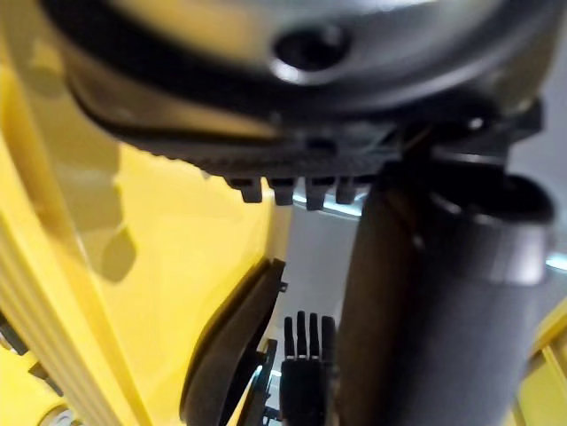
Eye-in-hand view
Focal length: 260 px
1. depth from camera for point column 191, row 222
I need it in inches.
6.8 inches.
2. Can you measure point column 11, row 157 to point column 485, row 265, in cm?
11.9 centimeters.
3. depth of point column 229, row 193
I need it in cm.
21.0 centimeters.
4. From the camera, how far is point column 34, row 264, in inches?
3.5 inches.
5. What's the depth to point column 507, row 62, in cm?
4.5 centimeters.
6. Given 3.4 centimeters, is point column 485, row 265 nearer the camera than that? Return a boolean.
False
